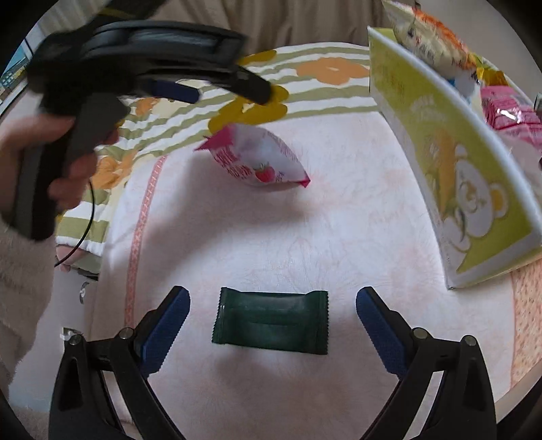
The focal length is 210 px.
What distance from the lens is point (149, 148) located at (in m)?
0.648

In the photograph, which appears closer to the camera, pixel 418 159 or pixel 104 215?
pixel 418 159

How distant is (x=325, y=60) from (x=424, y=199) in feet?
3.032

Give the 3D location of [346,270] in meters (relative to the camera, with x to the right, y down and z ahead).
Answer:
(0.065, 0.034, 0.169)

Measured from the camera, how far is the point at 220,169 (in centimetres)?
24.9

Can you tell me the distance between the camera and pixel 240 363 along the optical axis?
0.155 metres

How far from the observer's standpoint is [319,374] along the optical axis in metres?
0.135

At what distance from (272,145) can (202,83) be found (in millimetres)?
917

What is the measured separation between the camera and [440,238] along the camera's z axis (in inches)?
5.74

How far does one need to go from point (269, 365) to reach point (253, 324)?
3.9 centimetres

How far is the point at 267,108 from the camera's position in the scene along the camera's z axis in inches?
24.10

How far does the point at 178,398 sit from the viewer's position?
0.489ft

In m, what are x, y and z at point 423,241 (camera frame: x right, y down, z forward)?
(0.145, 0.010, 0.158)

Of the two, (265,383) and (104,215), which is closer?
(265,383)

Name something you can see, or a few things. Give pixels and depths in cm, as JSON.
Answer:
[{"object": "cloth", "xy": [339, 237], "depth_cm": 18.3}]

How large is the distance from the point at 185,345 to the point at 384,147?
1.026 feet

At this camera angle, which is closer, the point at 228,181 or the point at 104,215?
the point at 228,181

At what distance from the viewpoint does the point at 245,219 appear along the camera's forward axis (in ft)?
0.693
